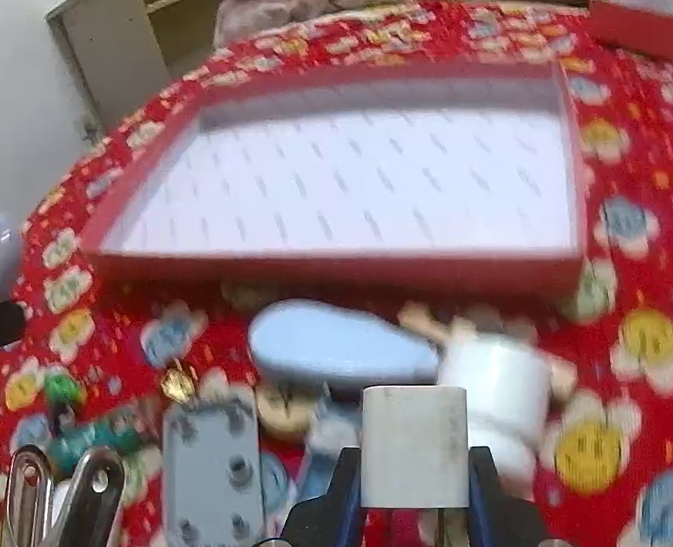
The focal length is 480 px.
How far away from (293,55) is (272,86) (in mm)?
205

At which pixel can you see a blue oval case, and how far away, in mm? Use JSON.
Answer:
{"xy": [333, 346], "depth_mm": 187}

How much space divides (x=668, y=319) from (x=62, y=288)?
1.218ft

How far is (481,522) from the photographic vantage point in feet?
0.258

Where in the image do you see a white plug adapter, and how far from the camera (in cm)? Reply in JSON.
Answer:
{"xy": [413, 446], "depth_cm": 10.3}

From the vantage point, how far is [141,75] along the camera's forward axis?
1.377 m

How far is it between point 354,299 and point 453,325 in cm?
5.1

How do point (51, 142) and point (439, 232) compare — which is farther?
point (51, 142)

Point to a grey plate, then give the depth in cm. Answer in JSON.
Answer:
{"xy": [213, 477], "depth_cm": 17.9}

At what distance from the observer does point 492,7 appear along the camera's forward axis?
0.547 metres

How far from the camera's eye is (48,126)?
1343 millimetres

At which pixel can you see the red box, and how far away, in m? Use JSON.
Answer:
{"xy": [340, 266], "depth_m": 0.206}

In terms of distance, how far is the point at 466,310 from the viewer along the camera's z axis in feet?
0.657

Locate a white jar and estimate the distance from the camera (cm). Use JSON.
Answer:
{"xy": [499, 384], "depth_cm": 13.9}

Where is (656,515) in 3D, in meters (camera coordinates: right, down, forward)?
(0.108, 0.081, 0.120)

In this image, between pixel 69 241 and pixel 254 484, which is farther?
pixel 69 241

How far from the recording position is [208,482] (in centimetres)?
17.8

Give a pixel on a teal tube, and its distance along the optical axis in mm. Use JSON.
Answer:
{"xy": [97, 434], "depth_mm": 204}

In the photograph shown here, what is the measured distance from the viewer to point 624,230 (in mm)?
206

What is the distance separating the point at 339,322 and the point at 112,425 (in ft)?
0.402

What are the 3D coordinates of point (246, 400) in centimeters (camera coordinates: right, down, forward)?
(-3.9, 5.2, 19.4)

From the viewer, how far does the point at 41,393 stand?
9.87 inches

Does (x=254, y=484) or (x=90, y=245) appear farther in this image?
(x=90, y=245)
